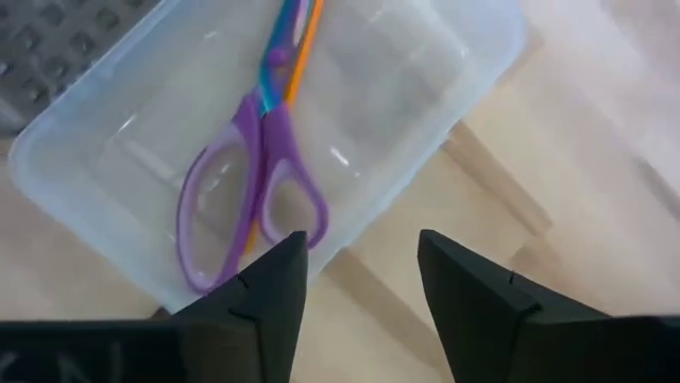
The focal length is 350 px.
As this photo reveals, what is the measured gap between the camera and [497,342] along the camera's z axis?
67mm

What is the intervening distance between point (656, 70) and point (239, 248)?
284mm

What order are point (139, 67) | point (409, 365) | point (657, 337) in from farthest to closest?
point (409, 365)
point (139, 67)
point (657, 337)

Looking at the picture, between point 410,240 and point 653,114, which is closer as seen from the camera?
point 410,240

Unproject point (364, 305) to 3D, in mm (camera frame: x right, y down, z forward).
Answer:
(16, 67, 202)

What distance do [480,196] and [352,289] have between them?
0.10 m

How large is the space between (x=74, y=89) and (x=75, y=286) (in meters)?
0.10

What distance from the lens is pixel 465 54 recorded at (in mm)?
206

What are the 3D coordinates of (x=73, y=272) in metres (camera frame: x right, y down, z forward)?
(-0.139, 0.043, 0.180)

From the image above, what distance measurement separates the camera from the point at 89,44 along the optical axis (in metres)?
0.18

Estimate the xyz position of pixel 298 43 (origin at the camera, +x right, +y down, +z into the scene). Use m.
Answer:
(-0.021, -0.079, 0.183)

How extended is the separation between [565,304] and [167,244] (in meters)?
0.18

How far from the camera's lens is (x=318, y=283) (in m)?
0.20

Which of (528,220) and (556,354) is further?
(528,220)

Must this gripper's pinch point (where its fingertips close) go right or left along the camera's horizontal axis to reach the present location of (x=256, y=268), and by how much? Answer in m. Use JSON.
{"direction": "left", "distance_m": 0.029}

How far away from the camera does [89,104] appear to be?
0.18m

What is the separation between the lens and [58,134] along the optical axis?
177 mm

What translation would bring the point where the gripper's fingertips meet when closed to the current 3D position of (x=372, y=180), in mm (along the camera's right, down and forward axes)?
(9, -25, 91)

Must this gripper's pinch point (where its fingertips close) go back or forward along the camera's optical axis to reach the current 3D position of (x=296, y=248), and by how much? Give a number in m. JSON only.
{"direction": "back", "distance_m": 0.020}

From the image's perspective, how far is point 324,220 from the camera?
6.85 inches

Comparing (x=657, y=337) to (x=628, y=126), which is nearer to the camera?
(x=657, y=337)

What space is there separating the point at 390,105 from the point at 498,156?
74 mm

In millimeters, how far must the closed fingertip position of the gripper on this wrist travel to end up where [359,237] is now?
92

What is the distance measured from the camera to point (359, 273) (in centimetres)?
20.1

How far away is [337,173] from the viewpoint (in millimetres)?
198

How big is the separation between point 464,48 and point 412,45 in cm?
3.3

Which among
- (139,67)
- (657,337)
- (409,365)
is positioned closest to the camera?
(657,337)
